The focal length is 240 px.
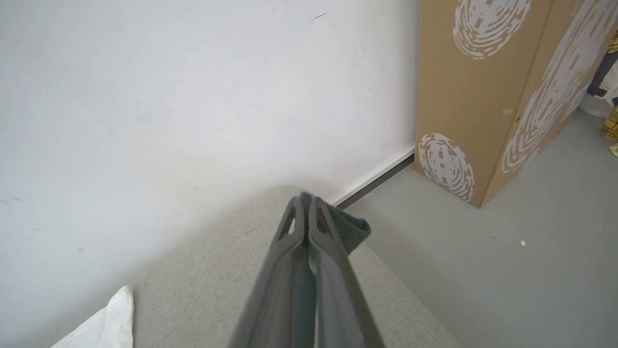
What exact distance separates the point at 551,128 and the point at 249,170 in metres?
0.860

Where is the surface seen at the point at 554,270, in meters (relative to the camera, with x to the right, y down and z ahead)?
(0.579, 0.226, 0.526)

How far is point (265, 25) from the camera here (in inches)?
16.34

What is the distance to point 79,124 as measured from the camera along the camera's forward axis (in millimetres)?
364

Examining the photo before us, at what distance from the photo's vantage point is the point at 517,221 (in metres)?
0.627

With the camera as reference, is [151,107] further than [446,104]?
No

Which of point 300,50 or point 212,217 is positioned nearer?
point 300,50

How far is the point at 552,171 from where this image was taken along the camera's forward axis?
68.3 cm

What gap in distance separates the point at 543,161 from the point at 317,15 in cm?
80.3

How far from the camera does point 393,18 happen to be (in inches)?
20.88

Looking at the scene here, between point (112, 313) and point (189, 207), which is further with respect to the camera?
point (189, 207)

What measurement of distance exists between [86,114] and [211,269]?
12.35 inches

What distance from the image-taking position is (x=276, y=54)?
0.452 meters

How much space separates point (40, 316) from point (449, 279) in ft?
3.177

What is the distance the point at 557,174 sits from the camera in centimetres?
67.2

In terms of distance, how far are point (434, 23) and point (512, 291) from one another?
0.632 meters

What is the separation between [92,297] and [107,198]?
0.295 metres

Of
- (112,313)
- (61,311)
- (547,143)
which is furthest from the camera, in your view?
(547,143)

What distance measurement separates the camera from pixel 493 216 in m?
0.659

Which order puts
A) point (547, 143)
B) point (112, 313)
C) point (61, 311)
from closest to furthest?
point (112, 313), point (61, 311), point (547, 143)

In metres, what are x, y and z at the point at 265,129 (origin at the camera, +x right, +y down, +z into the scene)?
(-0.089, -0.097, 0.527)

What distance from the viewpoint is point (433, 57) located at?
1.839ft

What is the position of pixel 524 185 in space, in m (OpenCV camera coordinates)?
(0.644, 0.036, 0.682)
